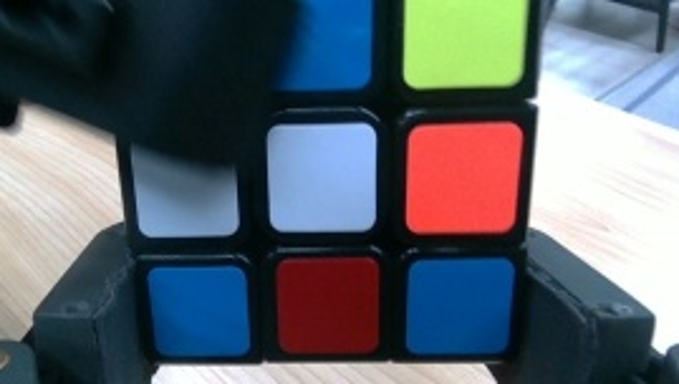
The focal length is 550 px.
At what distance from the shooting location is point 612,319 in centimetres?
6.8

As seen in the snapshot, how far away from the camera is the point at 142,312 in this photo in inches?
3.02

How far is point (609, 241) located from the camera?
12.34 inches

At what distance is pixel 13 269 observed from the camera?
22.7cm

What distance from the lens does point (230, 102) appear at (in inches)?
2.31

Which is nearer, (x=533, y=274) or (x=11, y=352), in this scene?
(x=11, y=352)

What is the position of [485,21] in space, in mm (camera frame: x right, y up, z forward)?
(18, 21, 71)

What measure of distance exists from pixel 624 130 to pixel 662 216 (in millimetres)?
117

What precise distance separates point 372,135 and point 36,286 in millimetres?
206

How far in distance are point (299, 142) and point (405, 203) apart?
0.057 feet

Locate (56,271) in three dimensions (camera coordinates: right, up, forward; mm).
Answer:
(-126, -35, 231)

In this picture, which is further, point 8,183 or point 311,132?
point 8,183

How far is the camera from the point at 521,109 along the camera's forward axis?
0.07m

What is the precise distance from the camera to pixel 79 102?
5.5 centimetres

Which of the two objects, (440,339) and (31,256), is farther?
(31,256)

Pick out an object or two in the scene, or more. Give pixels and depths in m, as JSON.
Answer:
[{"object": "cube", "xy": [331, 173], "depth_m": 0.075}]

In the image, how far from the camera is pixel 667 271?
0.30 metres

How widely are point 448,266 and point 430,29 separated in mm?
32
